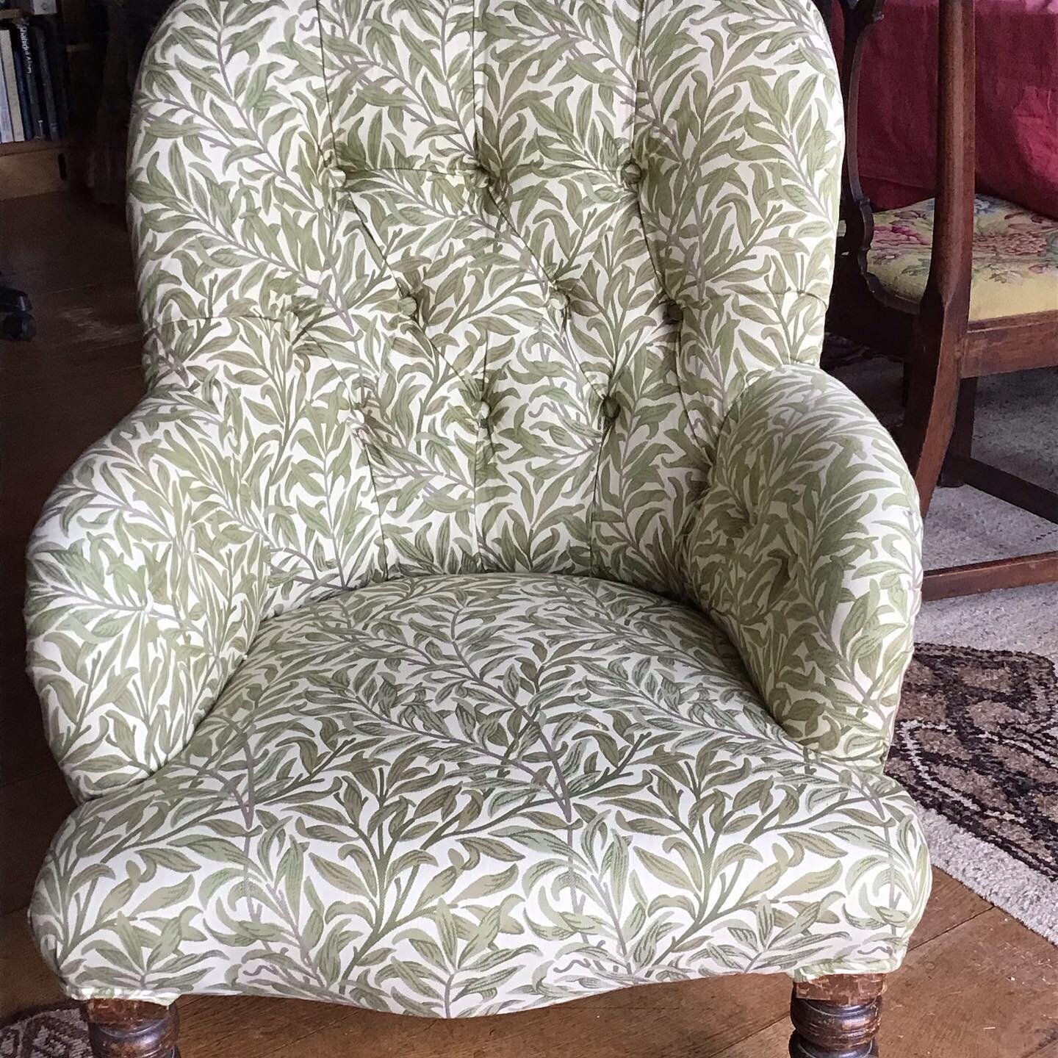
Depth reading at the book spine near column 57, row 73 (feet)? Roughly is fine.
12 ft
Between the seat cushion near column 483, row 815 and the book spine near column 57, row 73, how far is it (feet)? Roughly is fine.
9 ft
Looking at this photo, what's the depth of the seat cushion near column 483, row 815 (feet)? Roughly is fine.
4 ft
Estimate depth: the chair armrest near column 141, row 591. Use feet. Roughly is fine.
4 ft
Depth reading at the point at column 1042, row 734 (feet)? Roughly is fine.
6 ft
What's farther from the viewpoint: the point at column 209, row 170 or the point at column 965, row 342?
the point at column 965, row 342
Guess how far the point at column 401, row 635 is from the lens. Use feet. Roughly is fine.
5 ft
